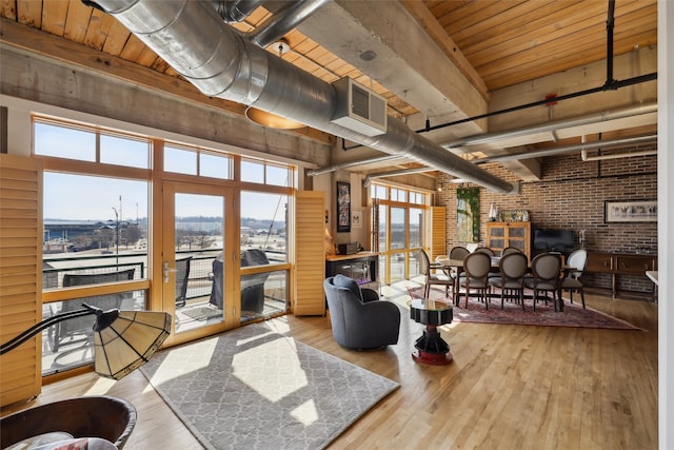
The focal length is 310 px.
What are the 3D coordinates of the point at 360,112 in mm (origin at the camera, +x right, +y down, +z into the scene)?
(179, -852, 2309)

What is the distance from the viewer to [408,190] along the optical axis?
8.24 m

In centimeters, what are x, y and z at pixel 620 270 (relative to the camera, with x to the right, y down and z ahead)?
(580, 93, 624)

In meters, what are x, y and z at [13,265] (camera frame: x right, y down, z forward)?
(-2.68, 0.33, 2.52)

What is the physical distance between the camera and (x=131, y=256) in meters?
3.50

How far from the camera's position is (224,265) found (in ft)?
13.9

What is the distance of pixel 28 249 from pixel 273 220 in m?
2.88

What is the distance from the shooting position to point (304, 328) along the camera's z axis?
442cm

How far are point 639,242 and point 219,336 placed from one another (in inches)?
328

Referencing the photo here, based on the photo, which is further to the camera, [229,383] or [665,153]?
[229,383]

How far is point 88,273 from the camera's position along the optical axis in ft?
10.5

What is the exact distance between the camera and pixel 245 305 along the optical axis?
4.58 metres

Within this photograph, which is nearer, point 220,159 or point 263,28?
point 263,28

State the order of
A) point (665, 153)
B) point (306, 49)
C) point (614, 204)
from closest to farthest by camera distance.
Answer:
point (665, 153) < point (306, 49) < point (614, 204)

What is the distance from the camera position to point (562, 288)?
17.2ft

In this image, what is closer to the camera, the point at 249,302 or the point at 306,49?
the point at 306,49

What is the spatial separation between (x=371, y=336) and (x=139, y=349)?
2.80 metres

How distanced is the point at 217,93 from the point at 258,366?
269 centimetres

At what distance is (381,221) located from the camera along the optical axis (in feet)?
24.1

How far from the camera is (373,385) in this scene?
2.81 m

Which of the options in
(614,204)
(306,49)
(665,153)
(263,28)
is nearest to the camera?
(665,153)

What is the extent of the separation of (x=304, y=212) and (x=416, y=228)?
461 cm

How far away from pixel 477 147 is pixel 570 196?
15.8ft
